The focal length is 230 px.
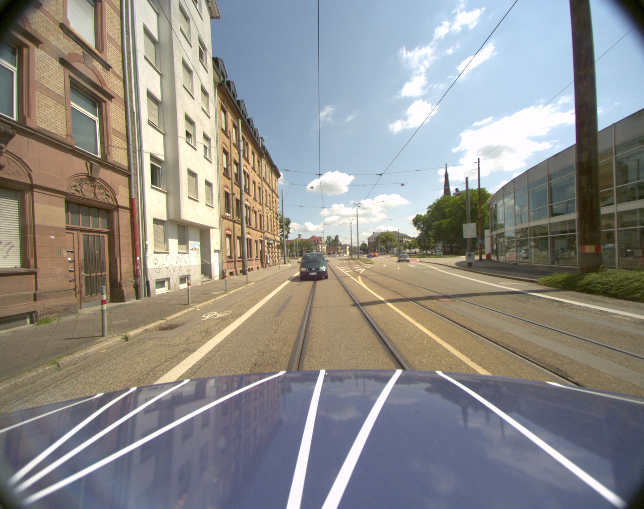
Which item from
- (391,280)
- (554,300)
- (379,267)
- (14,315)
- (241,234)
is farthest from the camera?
(379,267)

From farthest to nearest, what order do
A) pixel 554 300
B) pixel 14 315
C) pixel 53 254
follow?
pixel 554 300, pixel 53 254, pixel 14 315

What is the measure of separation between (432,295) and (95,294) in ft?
40.5

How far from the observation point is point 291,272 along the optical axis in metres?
22.7

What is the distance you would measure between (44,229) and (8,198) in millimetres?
862

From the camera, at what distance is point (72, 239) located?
6.87m

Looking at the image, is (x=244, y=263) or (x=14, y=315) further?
(x=244, y=263)

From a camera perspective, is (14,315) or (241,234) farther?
(241,234)

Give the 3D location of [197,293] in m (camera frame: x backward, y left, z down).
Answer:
(-11.00, 6.09, 1.76)

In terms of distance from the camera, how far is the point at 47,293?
5.92m

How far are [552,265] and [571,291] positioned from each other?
31.4ft

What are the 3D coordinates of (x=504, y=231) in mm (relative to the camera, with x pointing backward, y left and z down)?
(-20727, -16639, -2337)

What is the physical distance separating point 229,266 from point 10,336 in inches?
487

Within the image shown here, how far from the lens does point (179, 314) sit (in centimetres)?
699

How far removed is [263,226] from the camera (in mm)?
27979

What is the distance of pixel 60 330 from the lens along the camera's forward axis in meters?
5.52

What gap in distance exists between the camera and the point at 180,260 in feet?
37.6

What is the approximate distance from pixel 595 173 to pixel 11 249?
86.9ft

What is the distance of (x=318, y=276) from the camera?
44.4ft

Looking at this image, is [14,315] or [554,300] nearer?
[14,315]

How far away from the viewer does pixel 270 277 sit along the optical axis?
1816cm

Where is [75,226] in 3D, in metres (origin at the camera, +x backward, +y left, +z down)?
(-6.94, 7.60, -0.95)

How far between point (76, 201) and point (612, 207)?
21583 mm
